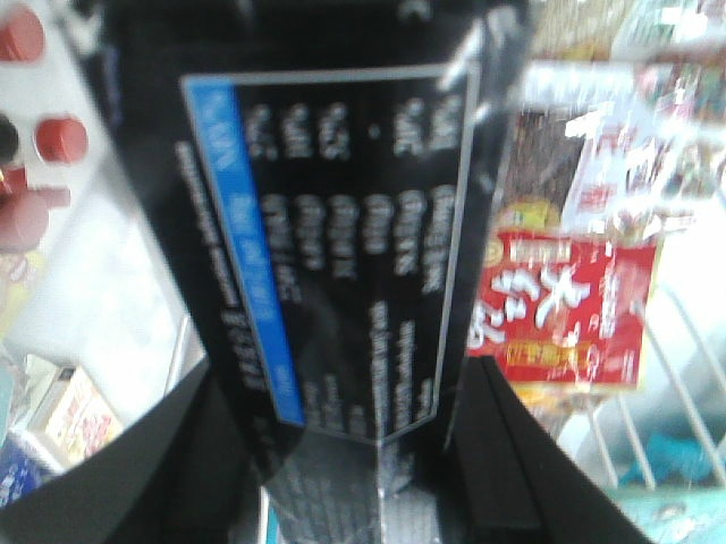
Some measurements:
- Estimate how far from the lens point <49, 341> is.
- 646 millimeters
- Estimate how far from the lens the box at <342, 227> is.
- 51 millimeters
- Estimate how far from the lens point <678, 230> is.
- 409 millimeters
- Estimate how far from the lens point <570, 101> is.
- 337 millimeters
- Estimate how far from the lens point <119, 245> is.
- 530 millimeters
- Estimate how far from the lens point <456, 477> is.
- 77 millimeters
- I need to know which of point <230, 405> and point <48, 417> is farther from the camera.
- Point <48, 417>
